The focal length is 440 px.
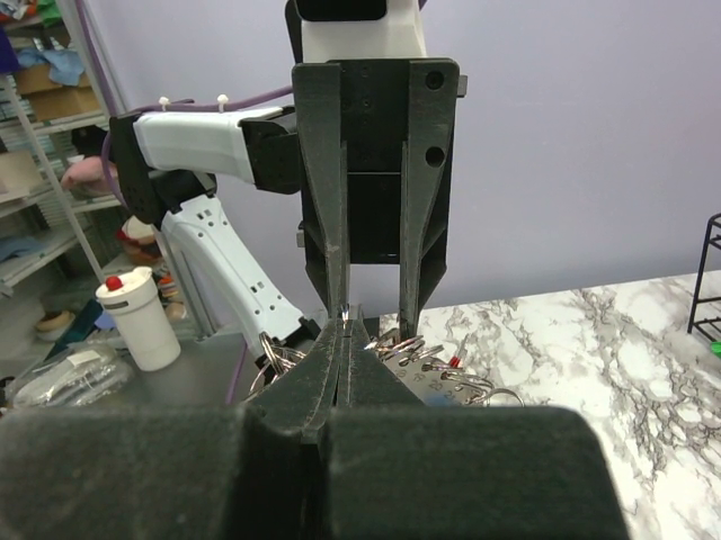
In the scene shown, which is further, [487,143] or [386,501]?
[487,143]

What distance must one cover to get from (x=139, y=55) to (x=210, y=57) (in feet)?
0.35

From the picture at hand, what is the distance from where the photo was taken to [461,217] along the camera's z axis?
2.445 ft

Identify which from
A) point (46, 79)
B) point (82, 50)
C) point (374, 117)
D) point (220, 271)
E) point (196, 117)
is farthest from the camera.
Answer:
point (46, 79)

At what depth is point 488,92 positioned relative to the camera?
65.6 cm

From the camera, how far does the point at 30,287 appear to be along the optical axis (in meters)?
2.57

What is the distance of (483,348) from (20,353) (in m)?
2.72

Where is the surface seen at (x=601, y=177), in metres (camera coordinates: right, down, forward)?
(0.379, -0.152, 0.701)

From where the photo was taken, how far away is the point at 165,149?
440 mm

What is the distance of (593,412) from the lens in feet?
1.70

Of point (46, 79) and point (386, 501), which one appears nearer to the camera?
point (386, 501)

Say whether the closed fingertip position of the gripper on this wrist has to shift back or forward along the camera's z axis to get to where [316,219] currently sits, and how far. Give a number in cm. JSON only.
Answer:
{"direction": "forward", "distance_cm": 6.8}

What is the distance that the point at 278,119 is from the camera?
13.34 inches

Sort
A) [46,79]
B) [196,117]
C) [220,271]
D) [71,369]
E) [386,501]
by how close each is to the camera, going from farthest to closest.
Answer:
[46,79]
[71,369]
[220,271]
[196,117]
[386,501]

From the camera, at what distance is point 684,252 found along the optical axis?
748mm

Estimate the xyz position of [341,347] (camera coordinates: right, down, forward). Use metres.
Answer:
(-0.006, 0.020, 0.117)

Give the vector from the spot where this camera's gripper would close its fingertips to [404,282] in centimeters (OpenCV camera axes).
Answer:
(2.2, -1.6, 2.4)

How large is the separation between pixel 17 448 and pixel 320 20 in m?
0.20

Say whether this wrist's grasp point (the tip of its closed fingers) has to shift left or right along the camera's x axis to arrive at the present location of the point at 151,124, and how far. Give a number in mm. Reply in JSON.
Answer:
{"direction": "left", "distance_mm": 203}

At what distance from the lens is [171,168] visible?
0.46 metres

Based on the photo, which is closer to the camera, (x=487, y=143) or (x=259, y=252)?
(x=487, y=143)

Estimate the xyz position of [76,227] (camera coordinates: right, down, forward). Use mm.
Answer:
(-1518, -236, 2312)

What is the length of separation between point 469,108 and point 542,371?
0.40 meters

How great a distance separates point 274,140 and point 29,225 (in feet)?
9.47

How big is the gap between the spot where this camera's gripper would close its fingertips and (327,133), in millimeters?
87

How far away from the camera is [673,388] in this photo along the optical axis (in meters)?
0.53

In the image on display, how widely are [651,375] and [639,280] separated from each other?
0.28 m
